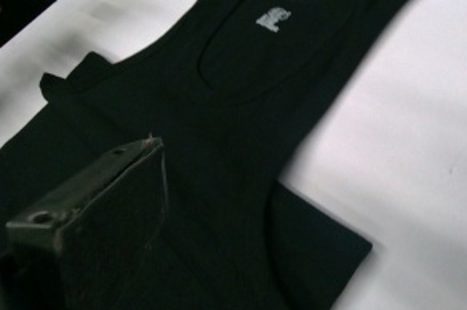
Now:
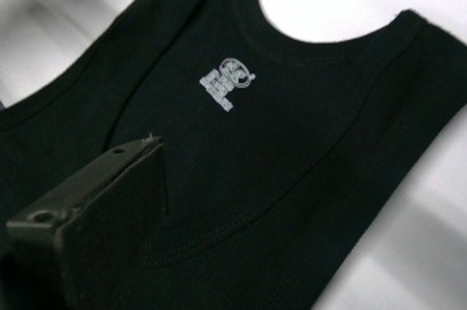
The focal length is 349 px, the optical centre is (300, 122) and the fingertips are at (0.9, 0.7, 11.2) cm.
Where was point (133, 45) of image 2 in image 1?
[210, 13]
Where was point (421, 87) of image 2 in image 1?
out of view
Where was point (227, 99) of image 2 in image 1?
[275, 26]
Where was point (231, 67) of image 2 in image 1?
[275, 11]
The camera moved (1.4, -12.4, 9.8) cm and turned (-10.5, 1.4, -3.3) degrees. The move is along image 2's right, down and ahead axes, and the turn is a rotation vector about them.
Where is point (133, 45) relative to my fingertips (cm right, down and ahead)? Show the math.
Match in image 1: (210, 13)
Lens distortion: small
Without the rotation = (210, 13) rotated by (10.5, -1.4, 3.3) degrees = (202, -69)
Shift in y = -69 − 45 = -114 px
Pixels from centre = -69 − 122 = -191 px
Depth = (focal length × move down − pixels from centre × move ahead) / shift = (349 × (-12.4) − (-191) × 9.8) / (-114) = (-4327.6 − (-1871.8)) / (-114) = -2455.8 / (-114) = 21.5 cm
Right of the camera = (x − centre x) × depth / focal length = (133 − 300) × 21.5 / 349 = -10.3 cm
Down from the camera = (y − centre y) × depth / focal length = (45 − 122) × 21.5 / 349 = -4.7 cm
From the fingertips = (right, down, depth) − fingertips = (-10.3, -4.7, 21.5) − (0.9, 0.7, 11.2) = (-11.2, -5.4, 10.3) cm
Is that point where the fingertips would close? no
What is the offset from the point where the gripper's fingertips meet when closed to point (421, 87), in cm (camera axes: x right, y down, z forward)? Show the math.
Match in image 1: out of view, so can't triangulate
Depth ≈ 14.5 cm
Right of the camera = (x − centre x) × depth / focal length = (421 − 300) × 14.5 / 349 = 5.0 cm
Down from the camera = (y − centre y) × depth / focal length = (87 − 122) × 14.5 / 349 = -1.5 cm
From the fingertips = (right, down, depth) − fingertips = (5.0, -1.5, 14.5) − (0.9, 0.7, 11.2) = (4.1, -2.2, 3.3) cm
Is that point where the fingertips would close? no
